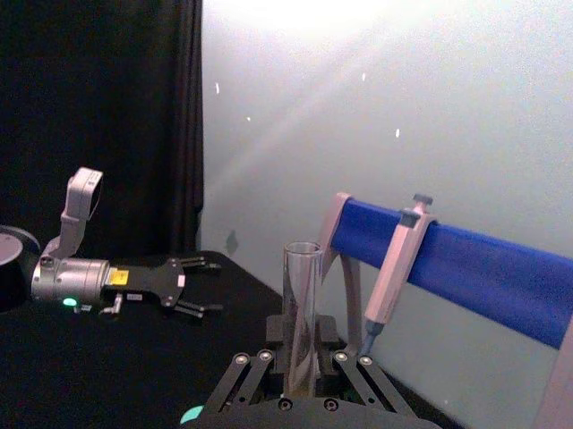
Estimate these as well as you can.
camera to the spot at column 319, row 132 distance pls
651 mm
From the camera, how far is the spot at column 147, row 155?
1012 mm
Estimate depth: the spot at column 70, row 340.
542 mm
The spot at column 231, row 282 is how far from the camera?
812 mm
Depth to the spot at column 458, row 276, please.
326 mm
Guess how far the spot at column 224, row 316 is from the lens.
660 mm
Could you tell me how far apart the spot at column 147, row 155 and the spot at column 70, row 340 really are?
600 mm
